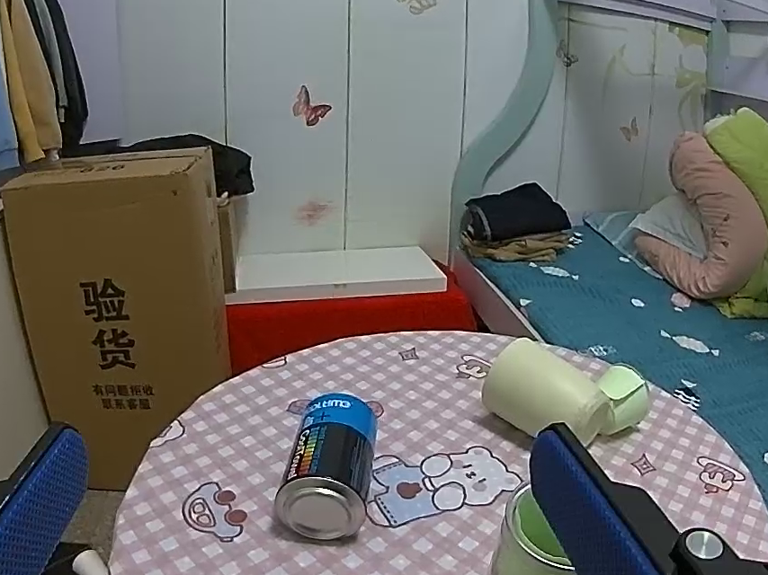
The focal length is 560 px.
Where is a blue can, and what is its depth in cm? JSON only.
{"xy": [322, 494], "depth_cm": 36.0}
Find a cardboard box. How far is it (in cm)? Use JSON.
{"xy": [112, 238], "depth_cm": 112.1}
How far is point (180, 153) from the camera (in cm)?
130.9
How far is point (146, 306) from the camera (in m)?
1.189
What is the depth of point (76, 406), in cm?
128.2
